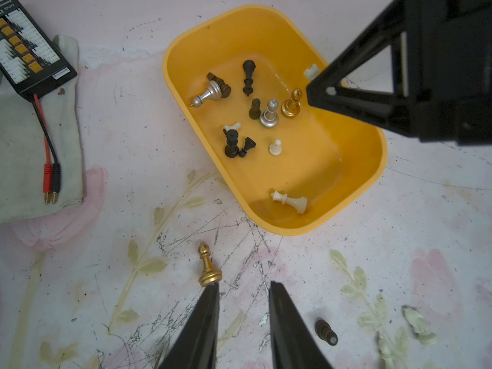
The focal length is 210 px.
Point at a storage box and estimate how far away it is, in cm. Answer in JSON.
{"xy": [337, 158], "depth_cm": 27.0}
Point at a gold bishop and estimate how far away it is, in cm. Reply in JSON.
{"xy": [208, 267], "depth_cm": 22.0}
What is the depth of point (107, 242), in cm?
23.7
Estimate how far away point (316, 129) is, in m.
0.281
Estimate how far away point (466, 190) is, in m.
0.269
